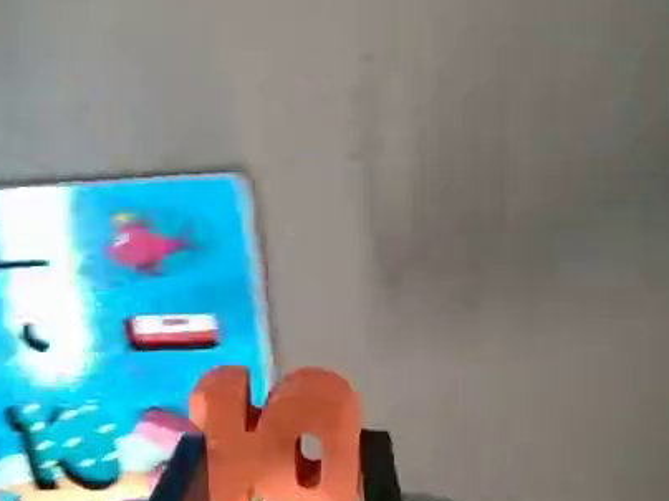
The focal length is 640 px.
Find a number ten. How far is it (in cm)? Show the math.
Position in the image: (275, 448)
Opposite edges: (206, 446), (360, 448)
Apparent span = sqrt((360 - 206)^2 + (448 - 446)^2) = 154 px
Physical span: about 3.5 cm
Depth = focal length * physical span / apparent span = 640 * 3.5 / 154 = 14.5 cm
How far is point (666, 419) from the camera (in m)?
0.21
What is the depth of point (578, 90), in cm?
18.3
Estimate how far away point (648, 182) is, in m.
0.19
